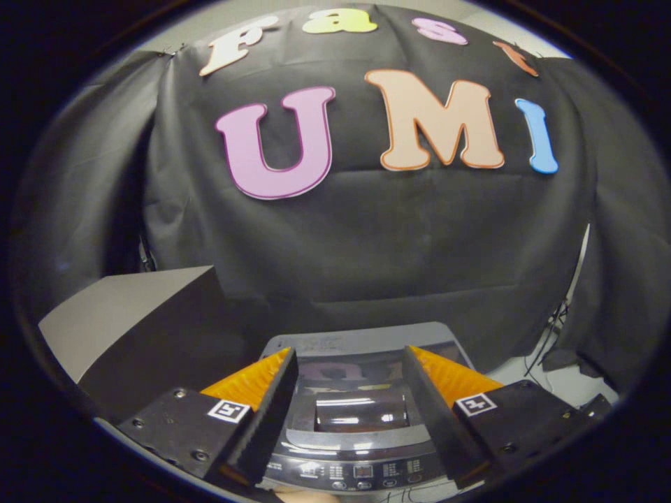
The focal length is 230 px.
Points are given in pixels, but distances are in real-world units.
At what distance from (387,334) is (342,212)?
0.314 m

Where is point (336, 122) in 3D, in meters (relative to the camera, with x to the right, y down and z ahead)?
(-0.003, -0.318, 0.420)

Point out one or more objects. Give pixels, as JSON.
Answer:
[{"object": "washing machine", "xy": [354, 413]}]

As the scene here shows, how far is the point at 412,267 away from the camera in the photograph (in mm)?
541

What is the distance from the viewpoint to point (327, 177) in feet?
1.576

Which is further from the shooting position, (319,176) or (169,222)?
(169,222)

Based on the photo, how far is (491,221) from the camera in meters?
0.484

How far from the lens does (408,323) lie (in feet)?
1.983

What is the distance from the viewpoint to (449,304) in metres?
0.576

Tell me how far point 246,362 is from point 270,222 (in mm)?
371

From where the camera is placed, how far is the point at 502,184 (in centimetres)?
44.5

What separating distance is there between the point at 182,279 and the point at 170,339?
0.109 meters

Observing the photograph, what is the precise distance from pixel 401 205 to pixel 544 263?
55.9 cm

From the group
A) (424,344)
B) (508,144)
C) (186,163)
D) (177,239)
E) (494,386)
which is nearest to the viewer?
(494,386)

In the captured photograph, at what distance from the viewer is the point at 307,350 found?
38.5cm

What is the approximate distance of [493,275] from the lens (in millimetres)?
538

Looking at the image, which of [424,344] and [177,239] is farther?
[177,239]

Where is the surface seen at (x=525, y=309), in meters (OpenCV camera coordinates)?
(0.679, 0.235, 0.588)
